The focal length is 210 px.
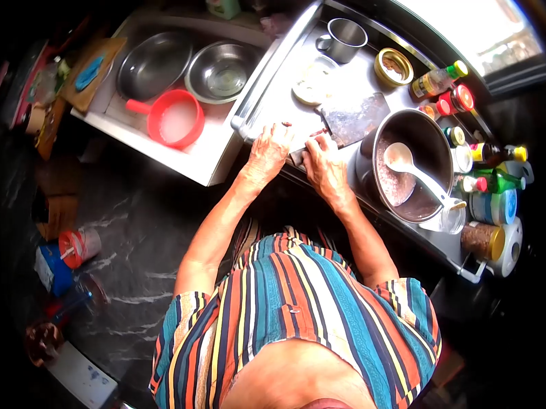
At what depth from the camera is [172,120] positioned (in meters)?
0.660

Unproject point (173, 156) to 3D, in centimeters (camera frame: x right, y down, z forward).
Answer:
(-30.9, -15.1, 59.4)

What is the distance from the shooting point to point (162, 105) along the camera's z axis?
60.9cm

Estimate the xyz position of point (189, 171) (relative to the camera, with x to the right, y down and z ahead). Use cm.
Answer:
(-23.0, -9.2, 54.5)

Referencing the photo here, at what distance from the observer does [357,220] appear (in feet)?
1.201

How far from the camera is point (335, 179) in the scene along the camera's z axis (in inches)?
14.24

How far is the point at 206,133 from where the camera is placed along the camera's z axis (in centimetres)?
69.1

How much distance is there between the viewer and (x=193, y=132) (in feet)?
2.041

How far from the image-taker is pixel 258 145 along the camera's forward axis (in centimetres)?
37.3

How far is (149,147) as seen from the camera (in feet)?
1.844

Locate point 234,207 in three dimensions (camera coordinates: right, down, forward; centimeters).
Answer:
(-6.6, 0.6, 35.5)

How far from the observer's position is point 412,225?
469mm
